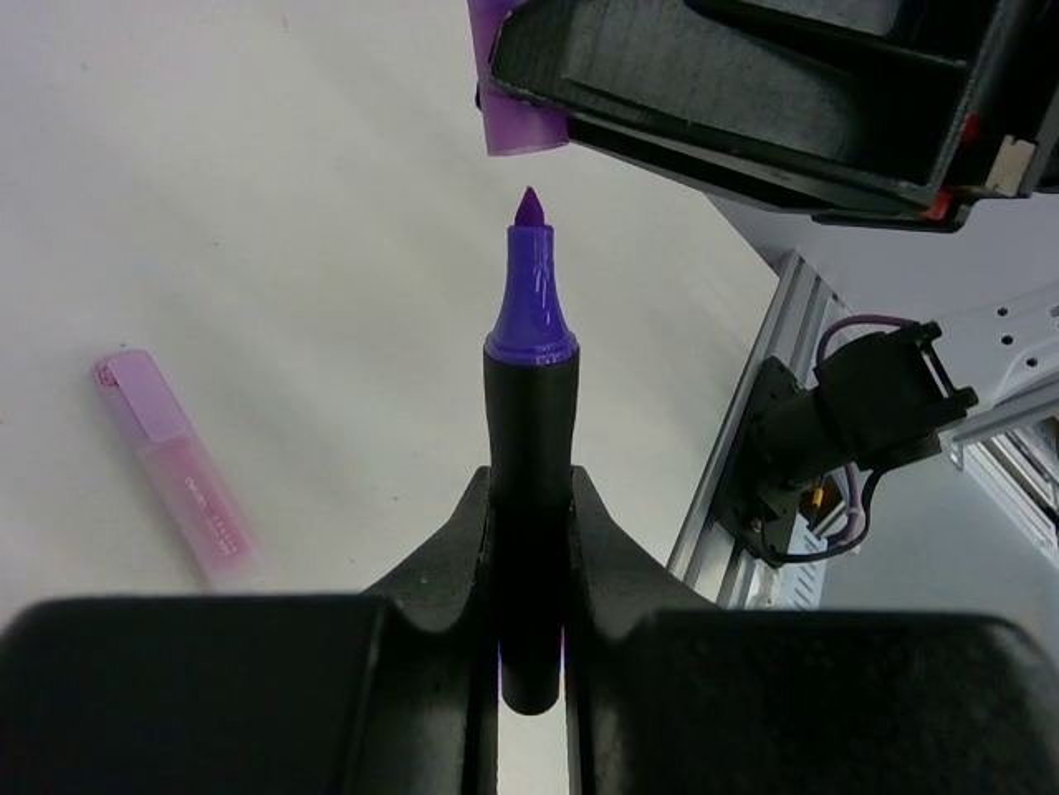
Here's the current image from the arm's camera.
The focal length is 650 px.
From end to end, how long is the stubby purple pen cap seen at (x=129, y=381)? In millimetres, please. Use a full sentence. The overall length of the stubby purple pen cap seen at (x=129, y=381) works out to 42 millimetres.
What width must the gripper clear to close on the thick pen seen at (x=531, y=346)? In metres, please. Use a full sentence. A gripper closing on the thick pen seen at (x=531, y=346) needs an opening of about 0.014 metres.
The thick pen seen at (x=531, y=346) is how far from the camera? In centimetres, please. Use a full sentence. Relative to the camera, the thick pen seen at (x=531, y=346) sits at a depth of 10.4 centimetres.
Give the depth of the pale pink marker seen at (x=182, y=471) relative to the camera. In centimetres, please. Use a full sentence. In this image, the depth of the pale pink marker seen at (x=182, y=471) is roughly 26.4 centimetres.
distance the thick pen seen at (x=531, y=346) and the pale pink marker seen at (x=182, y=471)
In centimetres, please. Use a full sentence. The estimated distance from the pale pink marker seen at (x=182, y=471) to the thick pen seen at (x=531, y=346) is 21.9 centimetres.
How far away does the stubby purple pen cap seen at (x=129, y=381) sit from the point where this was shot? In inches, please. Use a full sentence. Relative to the camera, the stubby purple pen cap seen at (x=129, y=381) sits at a depth of 10.4 inches.
